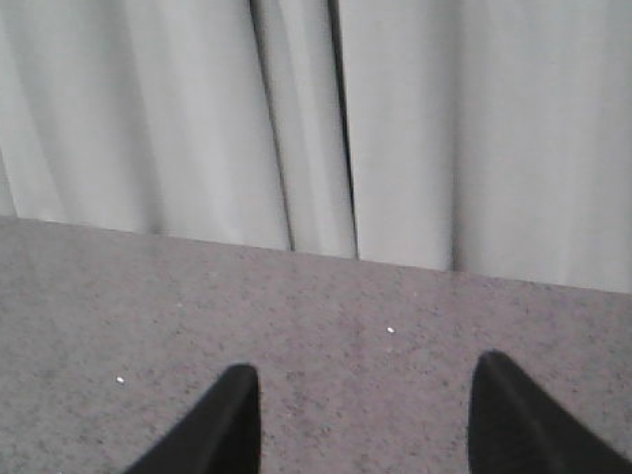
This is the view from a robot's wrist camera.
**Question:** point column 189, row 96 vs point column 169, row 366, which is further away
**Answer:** point column 189, row 96

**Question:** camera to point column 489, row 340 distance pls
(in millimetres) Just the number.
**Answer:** 521

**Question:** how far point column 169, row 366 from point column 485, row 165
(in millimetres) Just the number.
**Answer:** 320

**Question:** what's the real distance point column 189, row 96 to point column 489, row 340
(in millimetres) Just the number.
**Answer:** 373

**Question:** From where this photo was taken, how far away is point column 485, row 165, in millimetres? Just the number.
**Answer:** 596

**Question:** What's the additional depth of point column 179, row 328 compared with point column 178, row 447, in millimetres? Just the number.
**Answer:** 496

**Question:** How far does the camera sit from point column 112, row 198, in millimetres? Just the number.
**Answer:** 764

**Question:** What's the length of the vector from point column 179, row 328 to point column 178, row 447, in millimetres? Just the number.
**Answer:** 508

